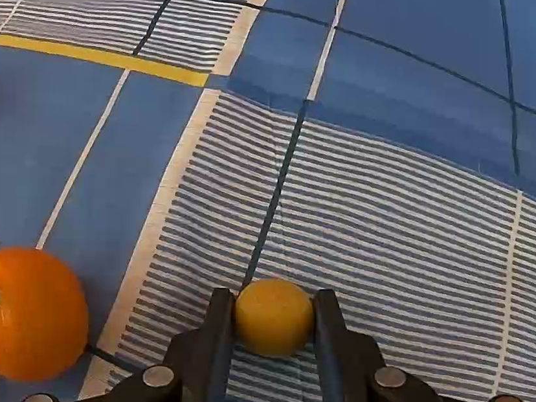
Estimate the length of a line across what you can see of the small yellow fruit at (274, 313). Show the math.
Actual span ~ 2.3 cm
Endpoints: (274, 278), (274, 357)
Span in pixels = 357 - 278 = 79 px
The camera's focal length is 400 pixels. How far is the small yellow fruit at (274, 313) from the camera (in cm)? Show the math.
Distance = focal length * actual span / span in pixels = 400 * 2.3 / 79 = 11.6 cm
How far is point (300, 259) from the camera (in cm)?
12.9
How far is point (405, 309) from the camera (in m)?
0.12
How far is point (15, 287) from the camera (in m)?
0.09
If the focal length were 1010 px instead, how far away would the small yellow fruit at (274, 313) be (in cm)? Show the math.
Distance = focal length * actual span / span in pixels = 1010 * 2.3 / 79 = 29.4 cm
